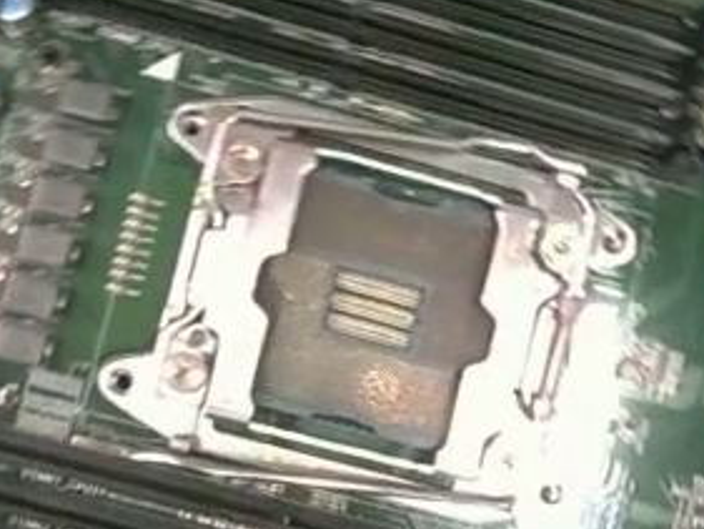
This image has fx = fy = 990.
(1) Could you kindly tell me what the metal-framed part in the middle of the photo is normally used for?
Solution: It is normally used to hold a processor and connect it to the motherboard.
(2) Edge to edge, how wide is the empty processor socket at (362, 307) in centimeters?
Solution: around 8.4 centimetres
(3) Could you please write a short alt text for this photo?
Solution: A blurry close-up of a metal-framed processor socket on a green circuit board.
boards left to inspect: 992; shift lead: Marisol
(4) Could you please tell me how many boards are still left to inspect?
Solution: There are 992 boards left to inspect.
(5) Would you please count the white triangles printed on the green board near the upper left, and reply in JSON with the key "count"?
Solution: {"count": 1}
